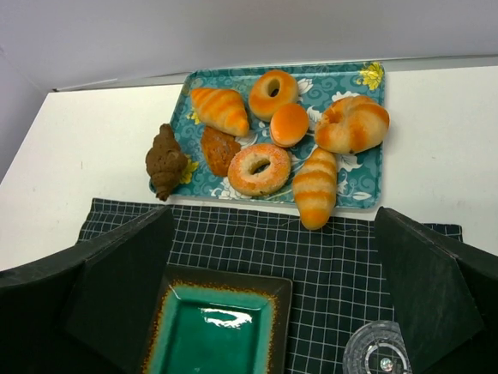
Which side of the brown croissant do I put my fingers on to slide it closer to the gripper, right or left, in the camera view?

left

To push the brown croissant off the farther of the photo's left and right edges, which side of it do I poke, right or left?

left

